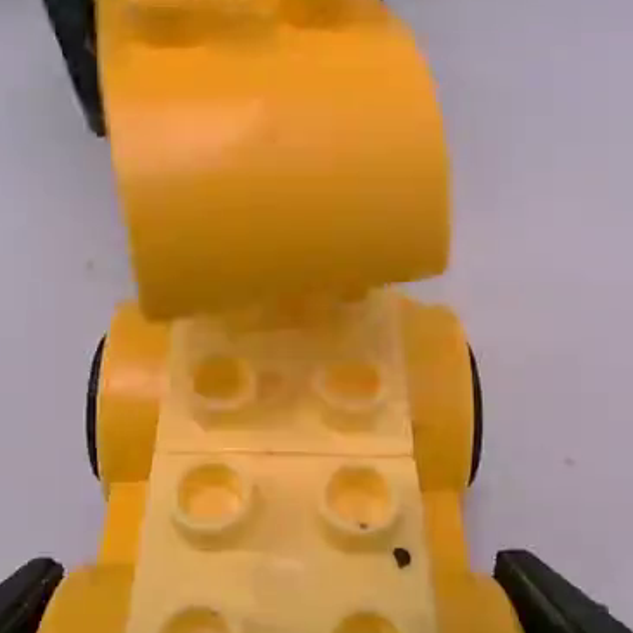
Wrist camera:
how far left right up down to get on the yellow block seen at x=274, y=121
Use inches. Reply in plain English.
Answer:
0.0 inches to the left and 2.5 inches up to line up with the yellow block seen at x=274, y=121.
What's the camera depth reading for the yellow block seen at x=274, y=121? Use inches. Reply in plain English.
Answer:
Estimated at 2.5 inches.
